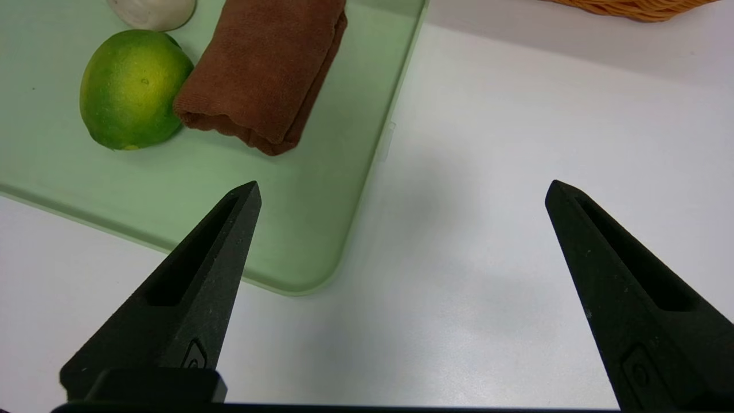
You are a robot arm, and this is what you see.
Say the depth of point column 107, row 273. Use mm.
273 millimetres from the camera.
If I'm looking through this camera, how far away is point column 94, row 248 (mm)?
277 millimetres.
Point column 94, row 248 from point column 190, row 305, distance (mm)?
Estimated: 268 millimetres.
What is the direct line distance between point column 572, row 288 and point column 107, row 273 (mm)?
The distance is about 330 millimetres.
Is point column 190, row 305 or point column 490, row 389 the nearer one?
The closer one is point column 190, row 305.
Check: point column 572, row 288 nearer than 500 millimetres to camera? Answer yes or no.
Yes
